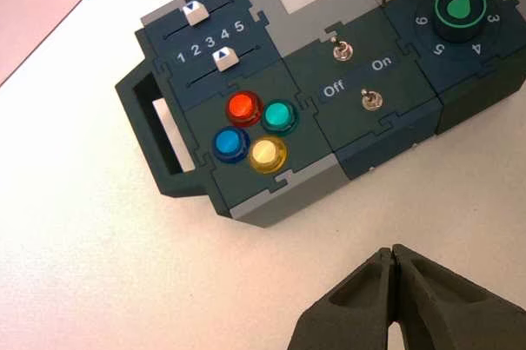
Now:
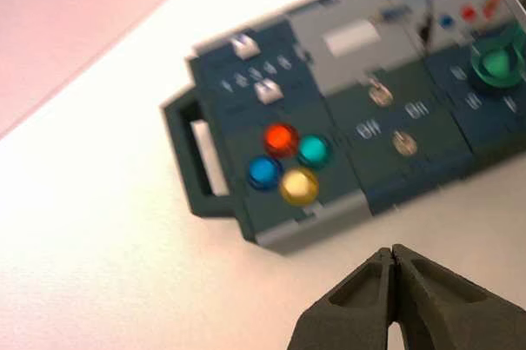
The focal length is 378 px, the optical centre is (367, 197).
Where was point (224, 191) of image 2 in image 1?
[191, 167]
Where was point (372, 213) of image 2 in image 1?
[347, 175]
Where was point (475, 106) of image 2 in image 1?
[439, 52]
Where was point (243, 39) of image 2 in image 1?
[191, 4]
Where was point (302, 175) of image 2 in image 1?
[270, 143]
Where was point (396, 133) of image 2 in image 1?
[363, 90]
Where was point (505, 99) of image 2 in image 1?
[470, 42]
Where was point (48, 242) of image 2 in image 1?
[18, 240]
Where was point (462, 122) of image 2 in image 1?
[429, 71]
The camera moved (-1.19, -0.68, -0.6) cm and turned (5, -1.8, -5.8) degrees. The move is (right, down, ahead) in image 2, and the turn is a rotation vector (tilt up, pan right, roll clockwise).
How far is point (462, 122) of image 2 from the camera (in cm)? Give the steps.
In image 1: (429, 71)
Lens distortion: small
Corrected for the turn = (429, 71) rotated by (-5, 1.8, 5.8) degrees = (450, 113)
Shift in x = 450 − 462 = -12 px
Pixels from centre = 450 − 367 = 83 px
Depth = (focal length × move right − pixels from centre × move ahead) ÷ shift = (378 × (-1.19) − 83 × (-0.6)) ÷ (-12) = (-449.82 − (-49.8)) ÷ (-12) = -400.02 ÷ (-12) = 33.3 cm
